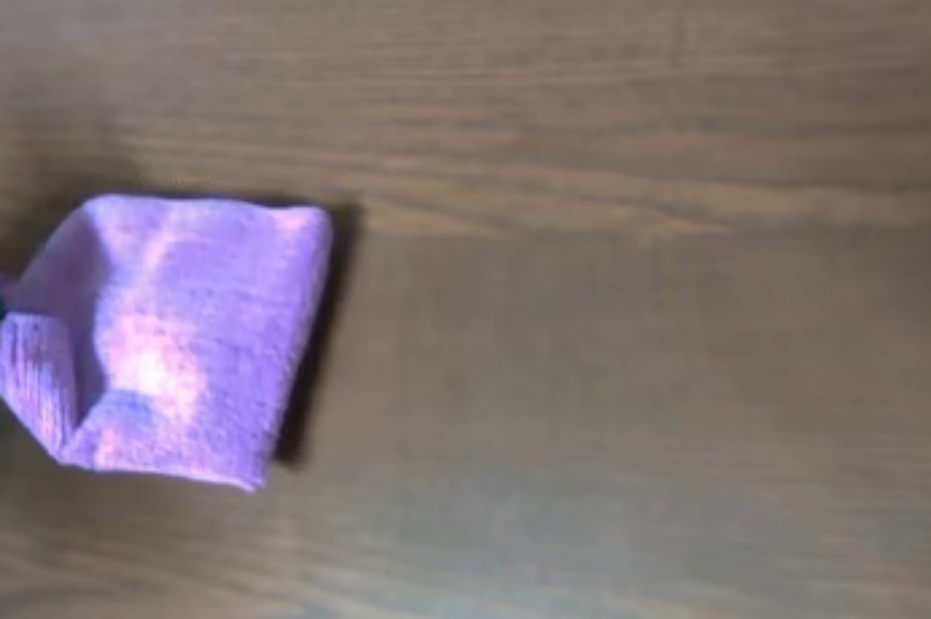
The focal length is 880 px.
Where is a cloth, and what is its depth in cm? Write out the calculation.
Position in the image: (141, 356)
Opposite edges: (127, 468), (160, 201)
Size in the image = sqrt((160 - 127)**2 + (468 - 201)**2) = 269 px
True size ~ 13.1 cm
Depth = focal length * true size / size in the image = 880 * 13.1 / 269 = 42.9 cm
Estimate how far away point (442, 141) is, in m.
0.431
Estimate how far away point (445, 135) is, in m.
0.431
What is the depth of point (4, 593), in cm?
43.3
